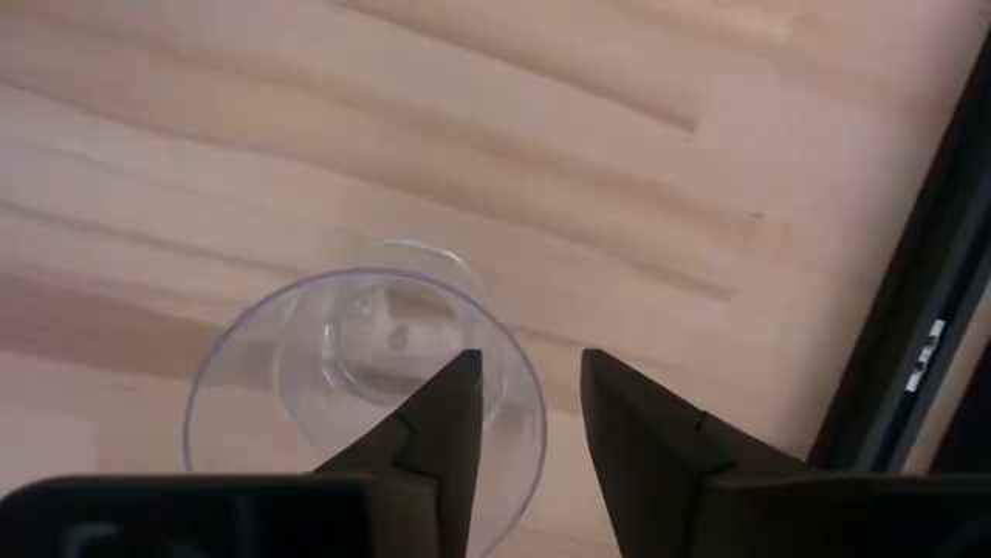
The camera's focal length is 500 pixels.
- How far off is the black frame rail at pixel (934, 284) from whoever took this picture in inches? Roughly is fine. Leave out the unit.
= 8
- My fingers vs the black frame rail at pixel (934, 284): how far apart, left to right in inches? Roughly is fine. Leave out the unit. Count left as positive.
= -6
